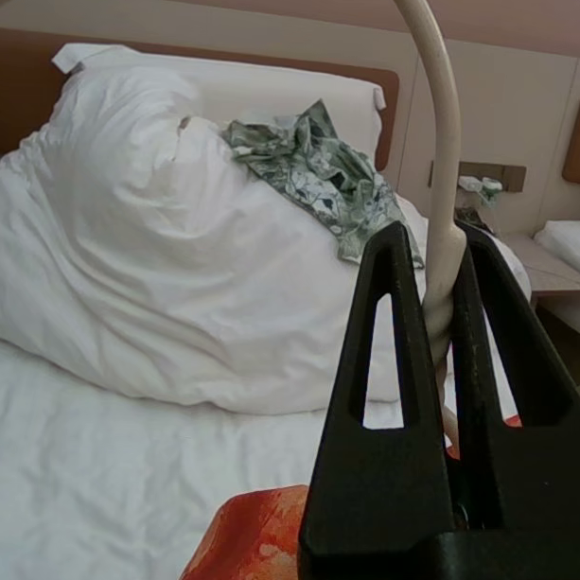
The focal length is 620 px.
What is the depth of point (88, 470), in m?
0.77
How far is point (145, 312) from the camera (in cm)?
90.6
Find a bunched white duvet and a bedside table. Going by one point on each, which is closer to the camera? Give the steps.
Bunched white duvet: at (127, 263), depth ≈ 91.6 cm
Bedside table: at (553, 272), depth ≈ 184.2 cm
Compare the depths: 91.6 < 184.2
Closer: bunched white duvet
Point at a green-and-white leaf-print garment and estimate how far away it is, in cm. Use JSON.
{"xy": [322, 172], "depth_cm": 100.6}
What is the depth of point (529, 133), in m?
1.99
